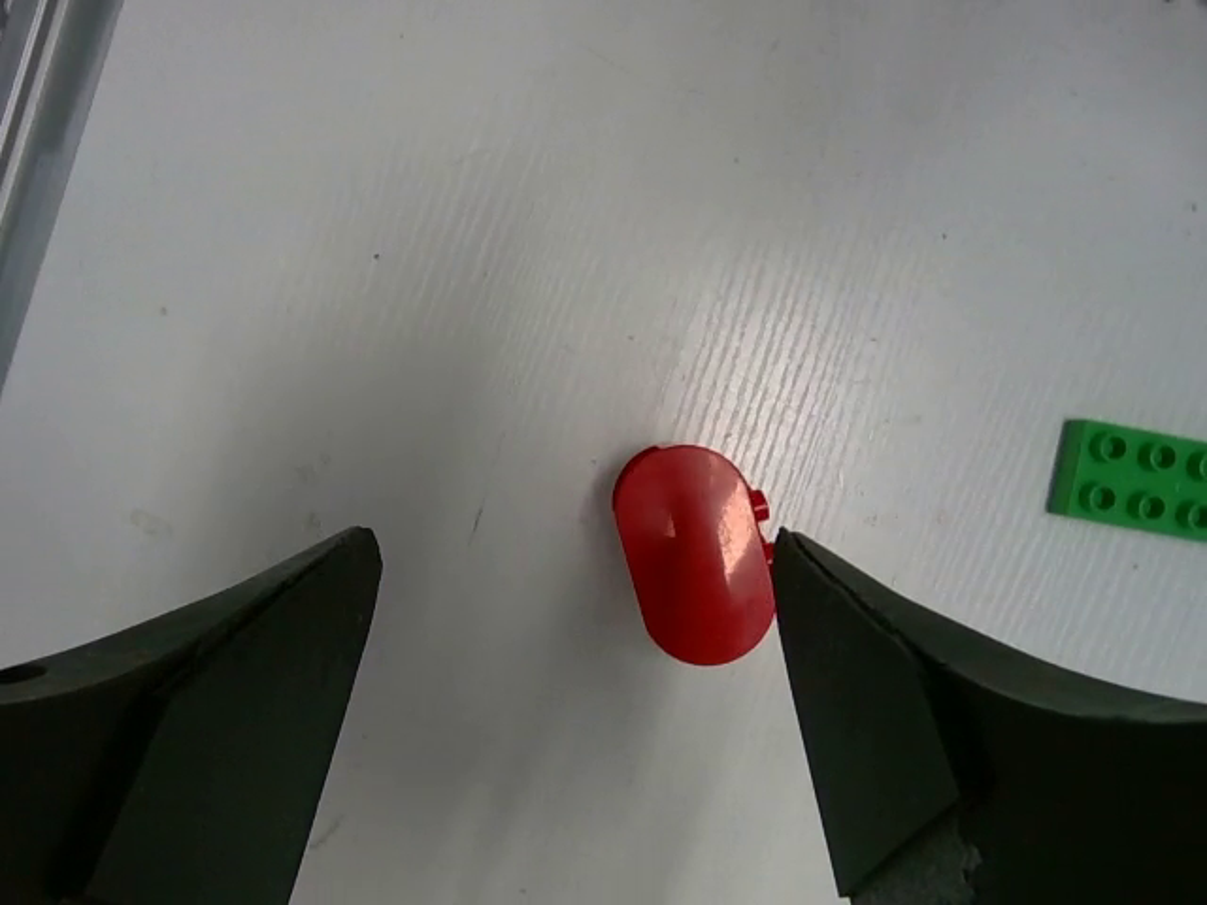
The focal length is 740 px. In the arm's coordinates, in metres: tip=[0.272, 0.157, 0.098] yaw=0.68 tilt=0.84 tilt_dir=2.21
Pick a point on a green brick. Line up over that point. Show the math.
Green brick: pixel (1121, 476)
Where the gripper would land: (570, 502)
Offset right in the picture ≈ 0.173 m
Offset up in the picture ≈ 0.010 m
Picture right, in the arm's axes = (cos(yaw), sin(yaw)) = (cos(0.68), sin(0.68)) = (0.778, 0.629)
Picture up, in the arm's axes = (-sin(yaw), cos(yaw)) = (-0.629, 0.778)
Move = offset right · picture right + offset up · picture up = 0.173 · (0.778, 0.629) + 0.010 · (-0.629, 0.778) = (0.128, 0.117) m
Goal = tip + move = (0.272, 0.157) + (0.128, 0.117) = (0.400, 0.274) m
Length of the move = √(0.128² + 0.117²) = 0.173 m
Lined up before the move (within 0.02 m)? 0.173 ≥ 0.02, so no
